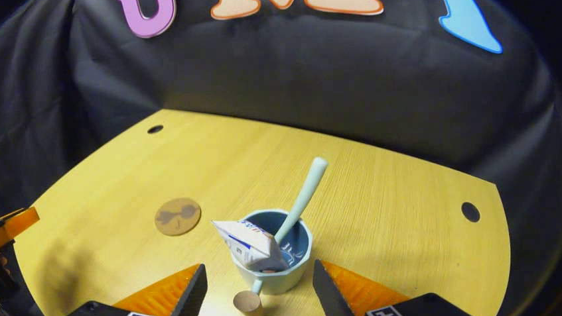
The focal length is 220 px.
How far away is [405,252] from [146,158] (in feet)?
1.90

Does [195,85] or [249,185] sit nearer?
[249,185]

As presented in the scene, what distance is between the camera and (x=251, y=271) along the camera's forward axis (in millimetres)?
147

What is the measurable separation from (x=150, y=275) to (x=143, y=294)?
0.20m

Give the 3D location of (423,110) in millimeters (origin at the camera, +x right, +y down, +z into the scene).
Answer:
(321, -128, 391)

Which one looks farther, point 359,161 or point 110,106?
point 110,106

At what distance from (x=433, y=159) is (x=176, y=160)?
2.056 ft

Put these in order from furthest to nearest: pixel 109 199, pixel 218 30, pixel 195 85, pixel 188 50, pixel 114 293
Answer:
pixel 195 85
pixel 188 50
pixel 218 30
pixel 109 199
pixel 114 293

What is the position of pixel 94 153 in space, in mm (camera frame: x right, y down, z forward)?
(-598, -36, 499)

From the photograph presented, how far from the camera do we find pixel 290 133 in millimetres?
525

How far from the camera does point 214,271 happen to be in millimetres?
231

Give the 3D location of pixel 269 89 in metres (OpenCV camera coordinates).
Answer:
(-0.026, -0.194, 0.505)

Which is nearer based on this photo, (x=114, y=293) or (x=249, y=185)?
(x=114, y=293)

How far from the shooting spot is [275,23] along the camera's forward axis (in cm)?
38.4

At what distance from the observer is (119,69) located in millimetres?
564

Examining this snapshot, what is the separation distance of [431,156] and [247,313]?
539mm

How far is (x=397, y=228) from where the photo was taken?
277 millimetres

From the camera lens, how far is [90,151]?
2.399ft

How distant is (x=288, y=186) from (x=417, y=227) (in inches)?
9.29

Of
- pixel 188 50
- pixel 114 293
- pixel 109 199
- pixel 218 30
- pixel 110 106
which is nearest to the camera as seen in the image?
pixel 114 293

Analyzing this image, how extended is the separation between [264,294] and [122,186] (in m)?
0.39

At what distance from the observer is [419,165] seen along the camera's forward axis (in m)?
0.41

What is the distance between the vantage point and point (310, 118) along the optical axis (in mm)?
523
